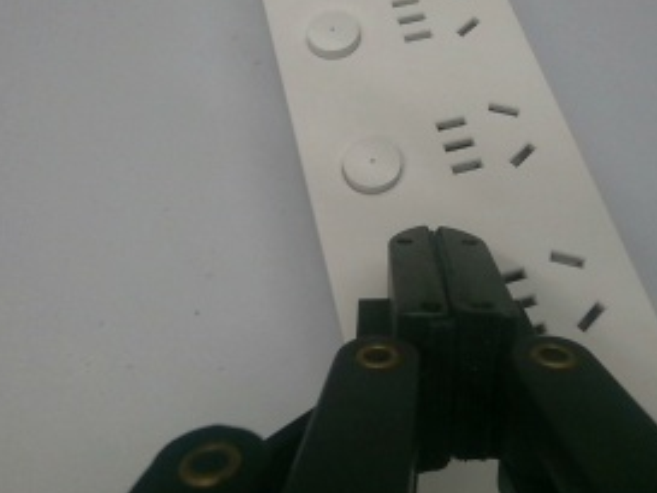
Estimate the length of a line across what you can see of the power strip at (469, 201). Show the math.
Actual span ≈ 6.7 cm
Endpoints: (328, 266), (578, 152)
Span in the image = √((578 − 328)² + (266 − 152)²) = 275 px
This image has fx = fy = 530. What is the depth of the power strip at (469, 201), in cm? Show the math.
Depth = focal length × actual span / span in the image = 530 × 6.7 / 275 = 12.9 cm
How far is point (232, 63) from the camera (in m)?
0.180
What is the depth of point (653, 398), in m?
0.098
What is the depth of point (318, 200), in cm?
12.5
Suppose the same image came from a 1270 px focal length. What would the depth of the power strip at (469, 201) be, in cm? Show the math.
Depth = focal length × actual span / span in the image = 1270 × 6.7 / 275 = 30.9 cm
